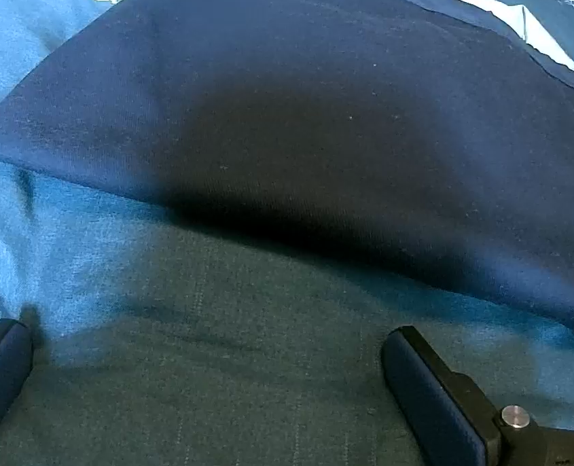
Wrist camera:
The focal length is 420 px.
- Of the two, the dark navy garment at 350,111 and point 403,398, which one is farther back?
- The dark navy garment at 350,111
- For this image, determine the depth of point 126,38. Report lengths in centimetres.
- 14.6 cm
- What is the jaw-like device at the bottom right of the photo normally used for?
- It is normally used for gripping and picking things up.
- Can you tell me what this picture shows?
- A close-up view of a dark navy piece of cloth lying over blue fabric, with dark gripper parts at the lower edges and a bit of white at the top right.
- Depth of point 396,365 from the viewer, in centimetres?
- 9.8 cm
- How far away from the viewer does point 437,411 sit, in centimetres?
- 8.2 cm
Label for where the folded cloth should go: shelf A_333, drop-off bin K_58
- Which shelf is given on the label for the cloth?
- Shelf A_333
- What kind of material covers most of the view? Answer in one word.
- Fabric
